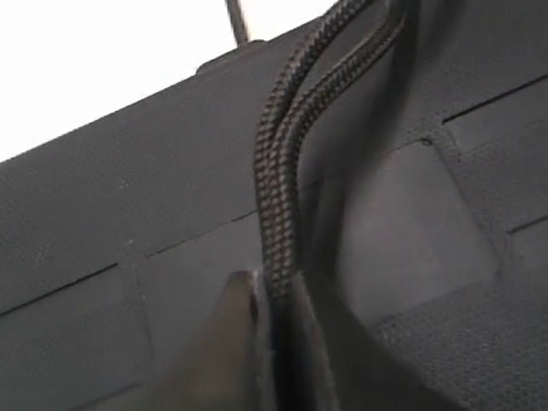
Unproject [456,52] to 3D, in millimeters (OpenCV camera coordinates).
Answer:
(55, -46, 187)

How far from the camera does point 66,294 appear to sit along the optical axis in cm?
19.7

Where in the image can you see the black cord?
(292, 119)

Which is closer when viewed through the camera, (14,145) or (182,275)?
(182,275)

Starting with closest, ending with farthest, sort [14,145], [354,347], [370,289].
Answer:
[354,347]
[370,289]
[14,145]

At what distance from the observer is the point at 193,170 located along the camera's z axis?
19.9 centimetres

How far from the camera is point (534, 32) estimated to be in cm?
18.1

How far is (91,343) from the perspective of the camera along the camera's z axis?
187 millimetres

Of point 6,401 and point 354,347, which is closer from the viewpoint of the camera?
point 354,347

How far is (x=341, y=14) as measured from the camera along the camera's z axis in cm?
16.0

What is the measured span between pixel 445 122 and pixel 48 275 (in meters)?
0.132

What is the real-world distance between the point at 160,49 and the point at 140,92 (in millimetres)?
26

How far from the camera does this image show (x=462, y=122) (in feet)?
0.580

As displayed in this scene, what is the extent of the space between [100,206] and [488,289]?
0.401 ft

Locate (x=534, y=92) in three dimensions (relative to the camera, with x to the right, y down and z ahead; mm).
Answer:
(73, -32, 174)

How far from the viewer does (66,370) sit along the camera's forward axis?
0.186 m

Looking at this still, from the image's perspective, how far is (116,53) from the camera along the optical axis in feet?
1.068

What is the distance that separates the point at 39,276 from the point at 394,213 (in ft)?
0.375
